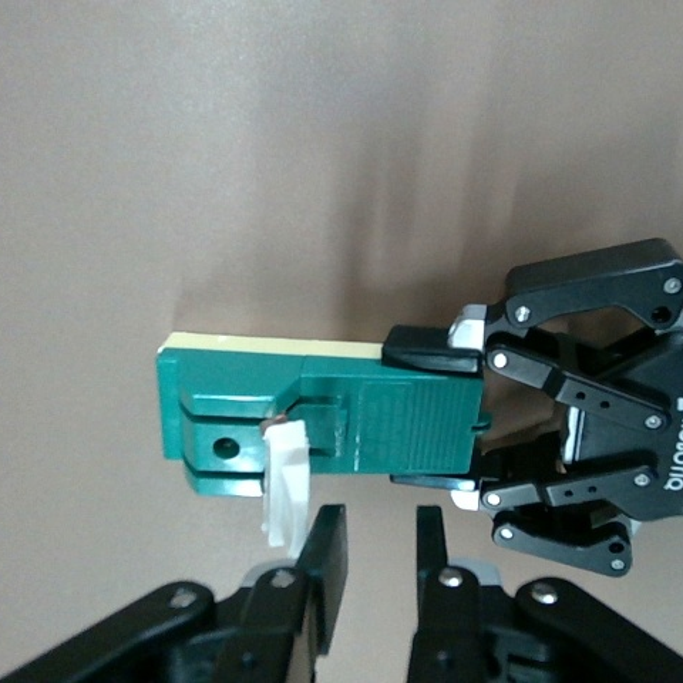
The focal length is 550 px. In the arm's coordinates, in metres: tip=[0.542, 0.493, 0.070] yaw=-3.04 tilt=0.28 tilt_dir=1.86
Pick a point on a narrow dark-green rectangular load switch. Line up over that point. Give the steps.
Narrow dark-green rectangular load switch: pixel (376, 419)
Going straight down, the gripper lands at: (379, 452)
Gap right in the image ≈ -0.001 m
Gap up in the image ≈ 0.014 m
Image right, in the arm's axes = (cos(yaw), sin(yaw)) = (cos(-3.04), sin(-3.04)) = (-0.995, -0.101)
Image up, in the arm's axes = (-sin(yaw), cos(yaw)) = (0.101, -0.995)
Move = gap right * image right + gap up * image up = -0.001 * (-0.995, -0.101) + 0.014 * (0.101, -0.995) = (0.002, -0.014) m
Goal = tip + move = (0.542, 0.493) + (0.002, -0.014) = (0.544, 0.479) m
Length of the move = sqrt(0.002^2 + (-0.014)^2) = 0.014 m
Lined up to begin with (within 0.02 m)? 0.014 < 0.02, so yes
